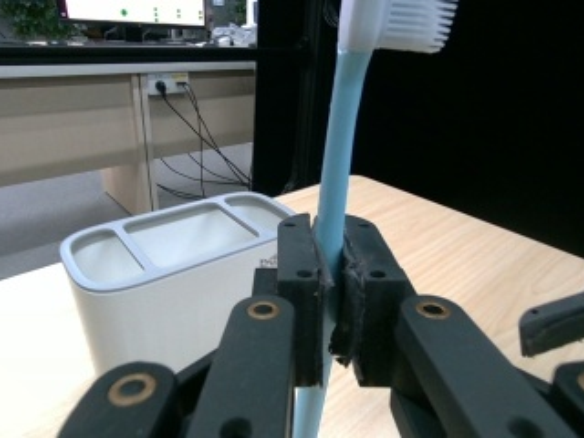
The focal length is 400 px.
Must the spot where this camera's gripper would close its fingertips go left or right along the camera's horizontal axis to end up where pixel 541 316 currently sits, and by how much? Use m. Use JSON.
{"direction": "right", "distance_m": 0.111}

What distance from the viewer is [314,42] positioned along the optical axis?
4.400 feet

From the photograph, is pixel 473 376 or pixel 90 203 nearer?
pixel 473 376

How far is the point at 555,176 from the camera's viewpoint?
915 mm

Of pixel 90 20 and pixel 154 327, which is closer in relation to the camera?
pixel 154 327

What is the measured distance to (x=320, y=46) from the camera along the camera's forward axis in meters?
1.327

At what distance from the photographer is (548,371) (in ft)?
1.040

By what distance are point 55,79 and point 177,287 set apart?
1.362m

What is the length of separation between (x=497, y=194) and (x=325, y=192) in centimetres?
108.1

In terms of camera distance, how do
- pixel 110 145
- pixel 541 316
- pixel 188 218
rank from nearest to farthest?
pixel 541 316 < pixel 188 218 < pixel 110 145

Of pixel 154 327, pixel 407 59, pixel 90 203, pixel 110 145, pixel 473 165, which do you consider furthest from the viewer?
pixel 90 203

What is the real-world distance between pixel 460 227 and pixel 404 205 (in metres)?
0.089

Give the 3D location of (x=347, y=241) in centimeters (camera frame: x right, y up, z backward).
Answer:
(1.4, -0.6, -9.8)

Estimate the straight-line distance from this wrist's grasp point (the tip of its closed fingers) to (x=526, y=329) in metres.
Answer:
0.142

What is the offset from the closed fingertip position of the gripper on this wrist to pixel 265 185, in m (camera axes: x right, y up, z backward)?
(-0.116, 0.144, -1.488)

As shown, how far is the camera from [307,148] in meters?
1.490

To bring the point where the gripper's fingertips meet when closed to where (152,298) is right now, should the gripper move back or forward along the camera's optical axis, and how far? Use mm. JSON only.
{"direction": "forward", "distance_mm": 103}

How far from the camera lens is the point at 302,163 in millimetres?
1529

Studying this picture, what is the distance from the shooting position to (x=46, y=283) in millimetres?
381

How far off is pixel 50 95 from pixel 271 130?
0.744m

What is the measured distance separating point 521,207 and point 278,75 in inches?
34.85

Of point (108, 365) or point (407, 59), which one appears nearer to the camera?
point (108, 365)

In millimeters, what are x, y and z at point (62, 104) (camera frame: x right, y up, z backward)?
(-768, 383, -1321)

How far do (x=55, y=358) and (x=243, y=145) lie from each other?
1691 mm

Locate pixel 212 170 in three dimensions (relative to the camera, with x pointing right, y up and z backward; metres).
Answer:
(-0.425, 0.259, -2.123)

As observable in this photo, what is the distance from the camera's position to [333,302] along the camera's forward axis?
0.308 ft

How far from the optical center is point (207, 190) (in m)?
2.055
